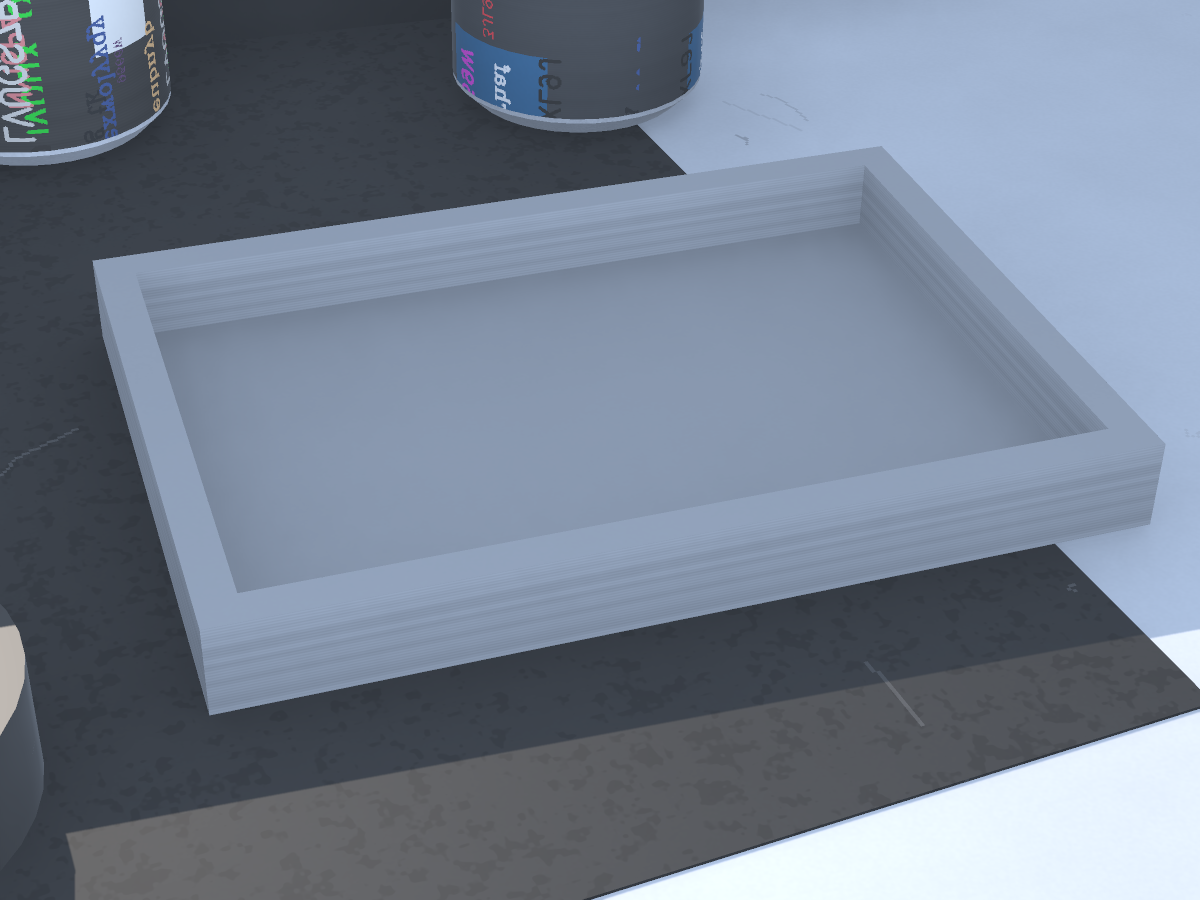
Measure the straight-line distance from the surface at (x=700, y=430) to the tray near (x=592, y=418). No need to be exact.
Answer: Close to 2 cm.
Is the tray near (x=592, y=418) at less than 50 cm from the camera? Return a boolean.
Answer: true
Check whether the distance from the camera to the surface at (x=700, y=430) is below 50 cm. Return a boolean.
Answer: true
